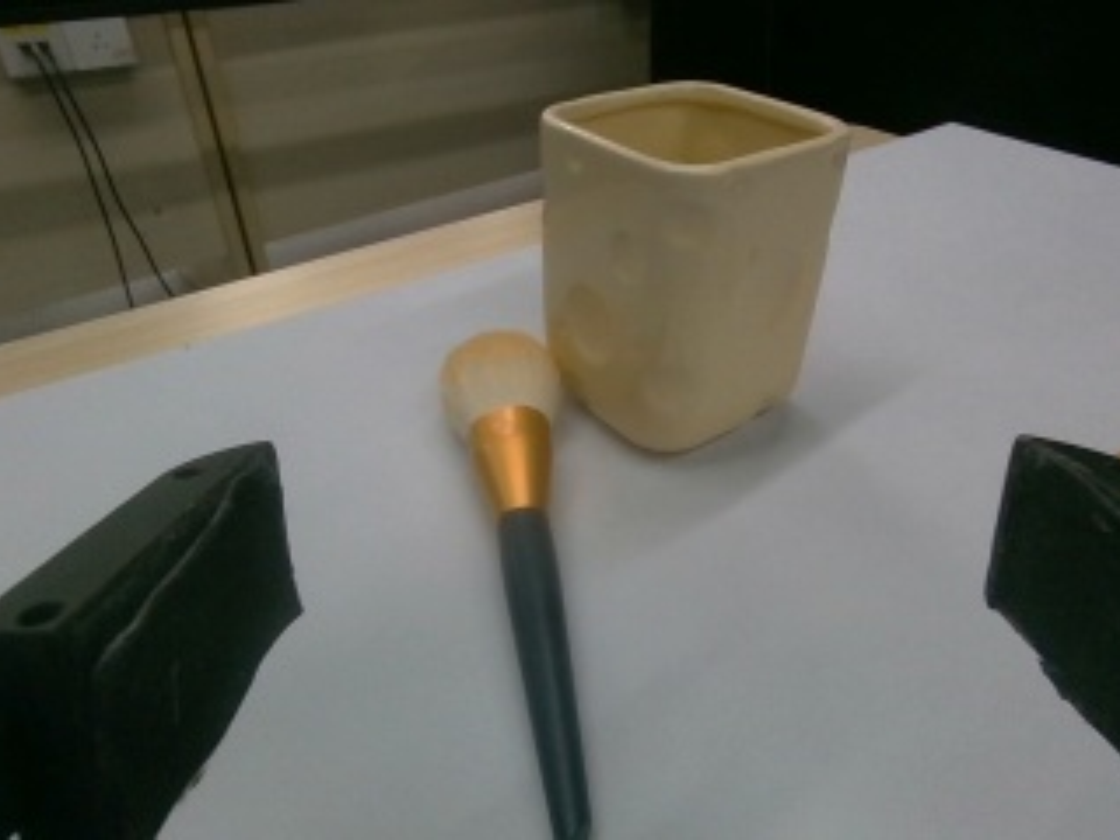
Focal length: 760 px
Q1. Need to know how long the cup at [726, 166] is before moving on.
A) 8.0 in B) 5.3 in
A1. B)

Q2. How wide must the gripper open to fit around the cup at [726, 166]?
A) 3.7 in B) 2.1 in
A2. A)

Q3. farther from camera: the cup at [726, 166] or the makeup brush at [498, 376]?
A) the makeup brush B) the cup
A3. A)

